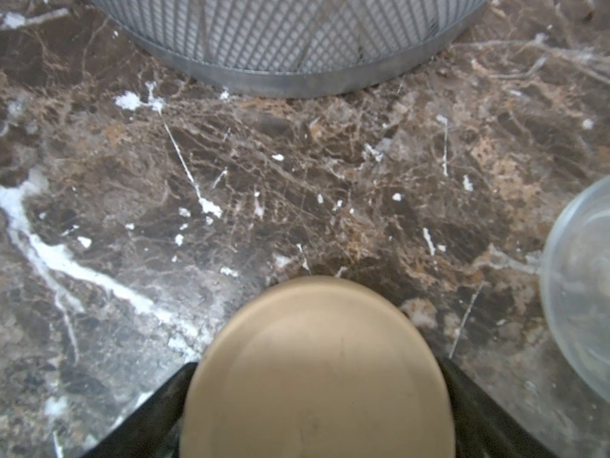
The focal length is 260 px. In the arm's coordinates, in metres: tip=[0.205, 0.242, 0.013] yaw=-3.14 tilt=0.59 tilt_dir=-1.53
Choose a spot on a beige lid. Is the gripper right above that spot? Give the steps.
Beige lid: pixel (318, 378)
Spot straight below the gripper: (319, 374)
Offset right in the picture ≈ 0.000 m
Offset up in the picture ≈ 0.007 m
Picture right, in the arm's axes = (cos(yaw), sin(yaw)) = (cos(-3.14), sin(-3.14)) = (-1.000, -0.002)
Picture up, in the arm's axes = (-sin(yaw), cos(yaw)) = (0.002, -1.000)
Move = offset right · picture right + offset up · picture up = 0.000 · (-1.000, -0.002) + 0.007 · (0.002, -1.000) = (0.000, -0.007) m
Goal = tip + move = (0.205, 0.242) + (0.000, -0.007) = (0.205, 0.235) m
Distance to move = √(0.000² + (-0.007)²) = 0.007 m
Lined up (within 0.02 m)? 0.007 < 0.02, so yes
